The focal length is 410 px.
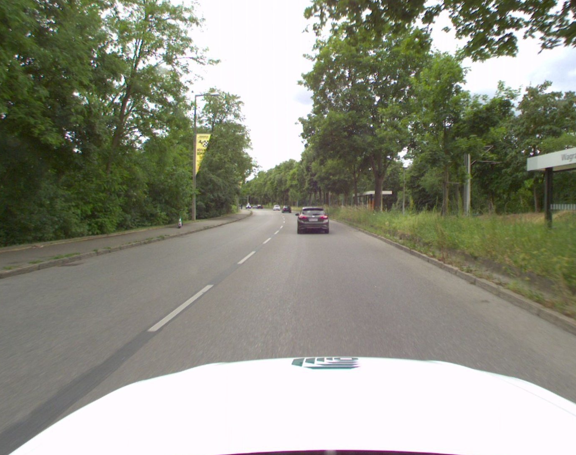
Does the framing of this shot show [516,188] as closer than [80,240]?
No

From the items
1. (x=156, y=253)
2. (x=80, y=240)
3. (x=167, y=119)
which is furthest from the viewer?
(x=167, y=119)

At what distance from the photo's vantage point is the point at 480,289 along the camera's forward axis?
7134 mm

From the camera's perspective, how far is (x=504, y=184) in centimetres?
3992

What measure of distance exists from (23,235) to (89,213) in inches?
138

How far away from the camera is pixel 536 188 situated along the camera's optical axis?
37547mm

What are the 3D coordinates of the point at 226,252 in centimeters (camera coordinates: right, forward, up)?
(-200, 1402, -79)

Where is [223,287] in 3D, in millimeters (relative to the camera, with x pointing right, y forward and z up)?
(-1198, 8023, -1133)

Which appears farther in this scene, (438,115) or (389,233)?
(389,233)

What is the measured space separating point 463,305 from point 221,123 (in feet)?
147

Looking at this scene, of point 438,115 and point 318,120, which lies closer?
point 438,115

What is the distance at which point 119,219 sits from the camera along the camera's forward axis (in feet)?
67.9

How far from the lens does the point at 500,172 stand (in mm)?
41146

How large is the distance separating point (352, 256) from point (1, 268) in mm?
8882

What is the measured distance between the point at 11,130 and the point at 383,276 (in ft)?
45.4

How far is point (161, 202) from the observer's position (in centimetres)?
3193

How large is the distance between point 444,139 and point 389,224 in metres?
5.10

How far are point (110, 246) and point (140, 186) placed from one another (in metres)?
8.47

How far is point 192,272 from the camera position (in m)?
9.91

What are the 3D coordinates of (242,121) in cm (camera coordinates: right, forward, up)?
(-513, 4798, 1241)

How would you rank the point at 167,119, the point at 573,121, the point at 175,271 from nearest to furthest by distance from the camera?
the point at 175,271, the point at 167,119, the point at 573,121

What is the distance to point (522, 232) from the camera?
24.6ft

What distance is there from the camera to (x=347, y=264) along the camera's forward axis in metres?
10.7
